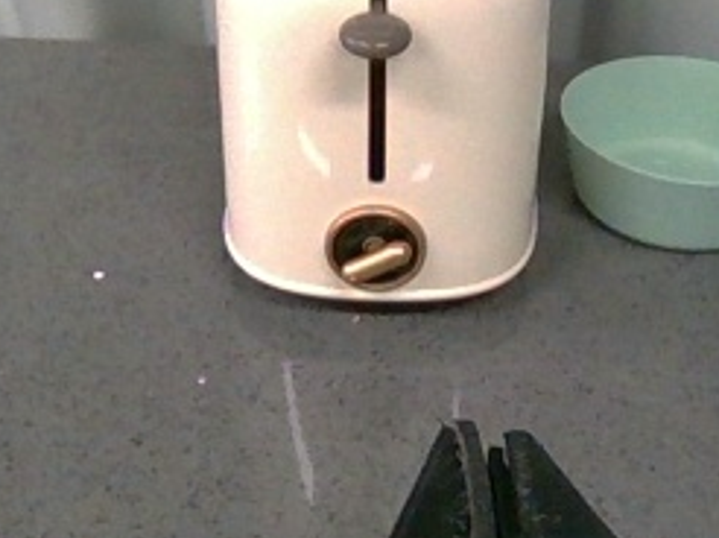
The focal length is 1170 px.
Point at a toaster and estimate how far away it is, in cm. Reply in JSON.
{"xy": [384, 24], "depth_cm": 39.4}
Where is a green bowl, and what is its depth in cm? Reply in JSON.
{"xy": [688, 150], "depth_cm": 60.5}
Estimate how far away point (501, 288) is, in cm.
51.1
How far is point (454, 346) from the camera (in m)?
0.48
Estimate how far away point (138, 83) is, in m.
0.68
